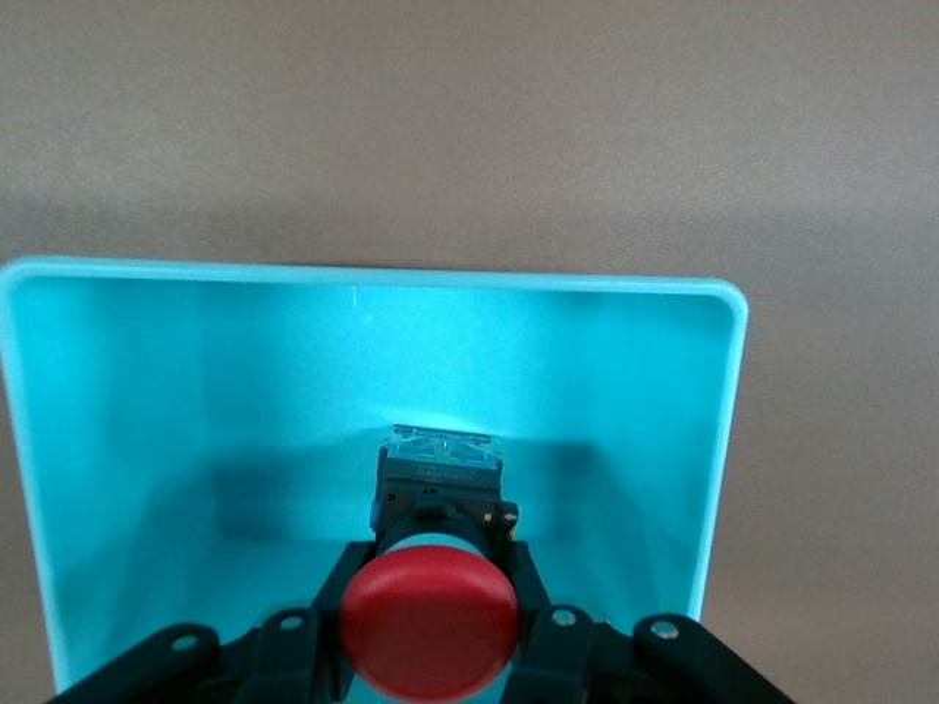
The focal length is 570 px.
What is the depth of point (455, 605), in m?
0.11
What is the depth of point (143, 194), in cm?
16.4
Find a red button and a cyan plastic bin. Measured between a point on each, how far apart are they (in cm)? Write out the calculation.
Red button: at (429, 615), depth ~ 11.4 cm
Cyan plastic bin: at (203, 409), depth ~ 18.0 cm
Offset across the image ~ 8.5 cm
Depth offset = 18.0 - 11.4 = 6.6 cm
Distance = sqrt(offset across the image**2 + depth offset**2) = sqrt(8.5**2 + 6.6**2) = 10.8 cm
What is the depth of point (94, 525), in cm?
12.7
